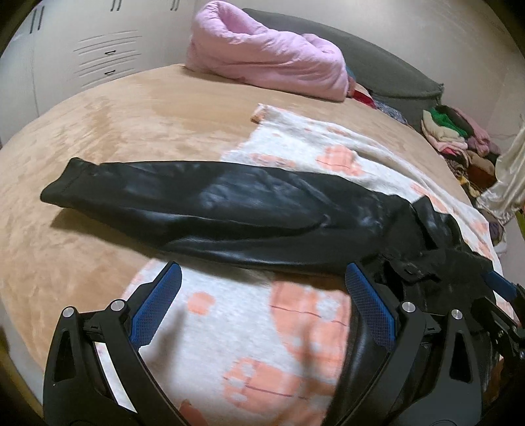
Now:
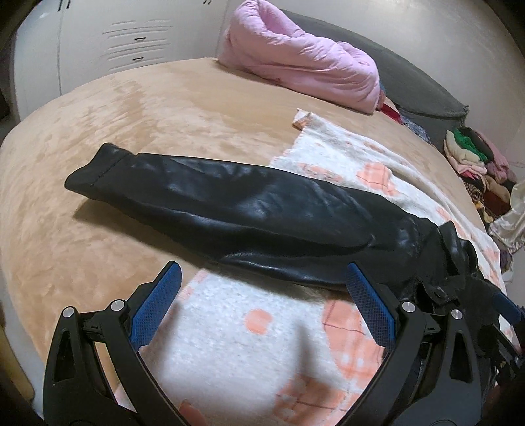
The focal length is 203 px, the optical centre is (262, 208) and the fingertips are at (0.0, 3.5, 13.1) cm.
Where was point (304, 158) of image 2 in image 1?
[258, 149]
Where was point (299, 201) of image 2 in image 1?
[245, 189]
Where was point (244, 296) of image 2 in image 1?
[188, 280]
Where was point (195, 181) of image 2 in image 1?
[148, 182]
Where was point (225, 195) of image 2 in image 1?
[175, 191]
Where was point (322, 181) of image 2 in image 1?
[273, 168]
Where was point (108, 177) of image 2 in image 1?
[73, 186]
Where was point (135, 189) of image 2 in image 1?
[94, 193]
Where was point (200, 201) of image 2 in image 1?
[151, 198]
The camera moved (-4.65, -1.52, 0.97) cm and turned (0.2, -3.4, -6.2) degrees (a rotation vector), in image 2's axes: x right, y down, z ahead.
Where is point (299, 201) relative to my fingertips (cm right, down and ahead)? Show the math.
In image 1: (245, 189)
Lens distortion: small
Corrected for the turn = (245, 189) rotated by (-0.2, 3.4, 6.2) degrees = (259, 189)
Parallax in x = 259 - 299 = -40 px
Pixels from centre = 259 - 262 = -3 px
Depth = (focal length * move right - pixels from centre * move ahead) / parallax = (203 * (-4.65) - (-3) * 0.97) / (-40) = (-943.95 - (-2.91)) / (-40) = -941.04 / (-40) = 23.5 cm
Right of the camera = (x - centre x) * depth / focal length = (299 - 262) * 23.5 / 203 = 4.3 cm
Down from the camera = (y - centre y) * depth / focal length = (201 - 208) * 23.5 / 203 = -0.8 cm
Offset = (right, down, depth) - fingertips = (4.3, -0.8, 23.5) - (0.0, 3.5, 13.1) = (4.3, -4.3, 10.4) cm
Would closing now pinch that exact spot? no
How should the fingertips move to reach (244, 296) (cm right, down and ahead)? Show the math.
In image 1: (188, 280)
Lens distortion: too large to triangulate
Estimated depth ≈ 15.5 cm
Right of the camera ≈ -1.5 cm
Down from the camera ≈ 7.2 cm
Offset = (right, down, depth) - fingertips = (-1.5, 7.2, 15.5) - (0.0, 3.5, 13.1) = (-1.5, 3.7, 2.4) cm
Would closing now pinch that exact spot? no
